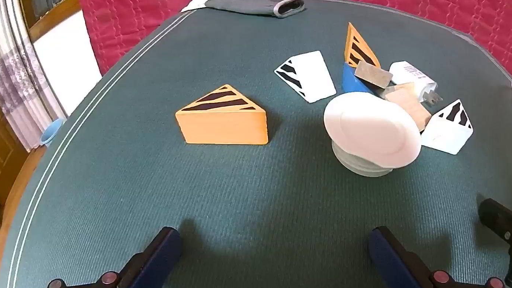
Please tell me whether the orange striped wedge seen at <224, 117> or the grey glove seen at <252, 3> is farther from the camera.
The grey glove.
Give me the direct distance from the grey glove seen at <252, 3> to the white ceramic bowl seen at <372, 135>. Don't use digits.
Thirty-four centimetres.
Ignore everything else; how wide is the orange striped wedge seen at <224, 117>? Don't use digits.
Four centimetres.
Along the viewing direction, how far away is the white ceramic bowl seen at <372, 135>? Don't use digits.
Thirteen centimetres.
